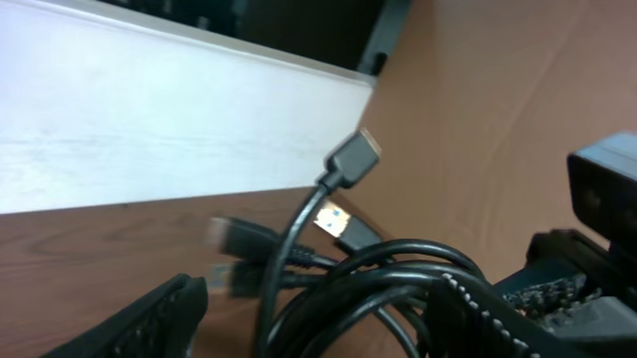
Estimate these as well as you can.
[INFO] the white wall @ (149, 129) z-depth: 0.645 meters
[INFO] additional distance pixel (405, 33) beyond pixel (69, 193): 0.322 meters
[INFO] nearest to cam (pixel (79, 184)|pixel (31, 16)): pixel (31, 16)
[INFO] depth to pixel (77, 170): 0.597 meters
